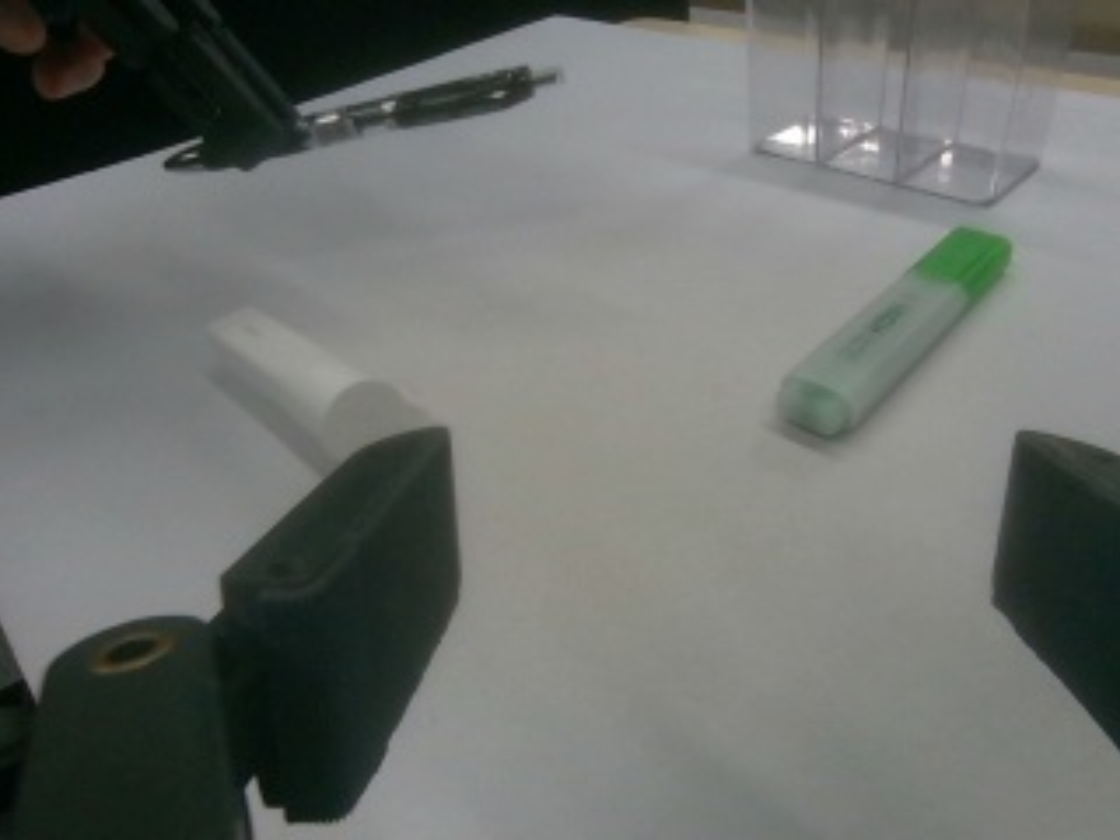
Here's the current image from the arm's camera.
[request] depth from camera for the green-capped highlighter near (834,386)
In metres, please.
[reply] About 0.217 m
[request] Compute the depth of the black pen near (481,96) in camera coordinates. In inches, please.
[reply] About 11.0 in
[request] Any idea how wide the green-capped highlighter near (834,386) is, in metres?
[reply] About 0.022 m
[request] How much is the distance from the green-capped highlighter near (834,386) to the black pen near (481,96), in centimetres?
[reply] About 17.1 cm
